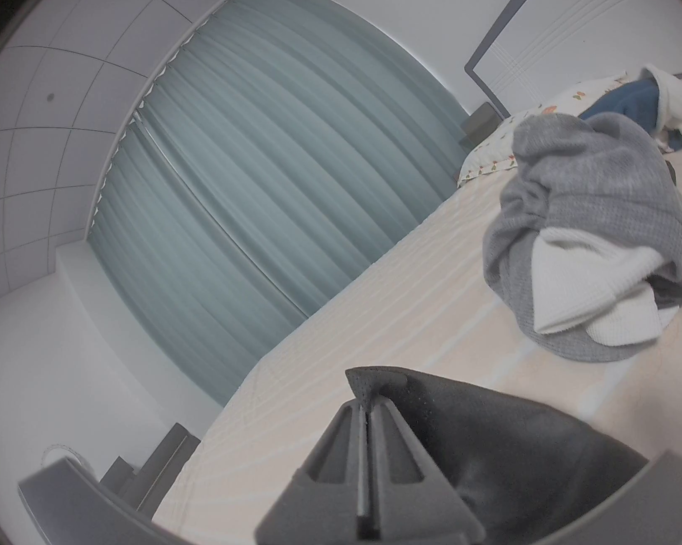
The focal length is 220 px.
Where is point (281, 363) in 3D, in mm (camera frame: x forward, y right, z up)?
(789, -234, -348)

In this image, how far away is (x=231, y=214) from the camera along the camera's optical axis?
144.1 centimetres

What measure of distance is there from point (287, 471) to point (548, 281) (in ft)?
1.230

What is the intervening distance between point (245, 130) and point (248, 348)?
1665 mm

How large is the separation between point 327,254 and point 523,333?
1.317 m

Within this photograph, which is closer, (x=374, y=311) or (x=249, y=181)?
(x=374, y=311)

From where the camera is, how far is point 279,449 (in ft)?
0.962

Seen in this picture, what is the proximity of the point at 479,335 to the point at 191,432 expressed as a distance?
2635 millimetres

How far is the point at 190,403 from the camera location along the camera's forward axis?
1802 millimetres

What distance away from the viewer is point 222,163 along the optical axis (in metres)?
1.346

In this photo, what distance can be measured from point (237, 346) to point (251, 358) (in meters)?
0.167

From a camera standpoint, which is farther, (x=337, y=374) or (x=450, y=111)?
(x=450, y=111)

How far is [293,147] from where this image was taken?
1277mm

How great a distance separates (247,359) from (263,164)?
1.582 metres

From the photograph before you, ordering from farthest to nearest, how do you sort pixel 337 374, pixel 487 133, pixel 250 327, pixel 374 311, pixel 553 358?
1. pixel 250 327
2. pixel 487 133
3. pixel 374 311
4. pixel 337 374
5. pixel 553 358

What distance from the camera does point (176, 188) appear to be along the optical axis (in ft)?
4.653

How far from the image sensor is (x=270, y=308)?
1.587 meters

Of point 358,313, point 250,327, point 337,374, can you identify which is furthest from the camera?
point 250,327

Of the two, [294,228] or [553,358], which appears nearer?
[553,358]

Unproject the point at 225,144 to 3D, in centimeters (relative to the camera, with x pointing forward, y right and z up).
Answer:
(130.6, -81.3, 89.3)

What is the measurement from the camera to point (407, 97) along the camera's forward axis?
1.119m

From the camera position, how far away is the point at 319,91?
1.154 meters

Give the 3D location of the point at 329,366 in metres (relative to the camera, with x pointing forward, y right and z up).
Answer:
(0.440, -0.027, -0.201)
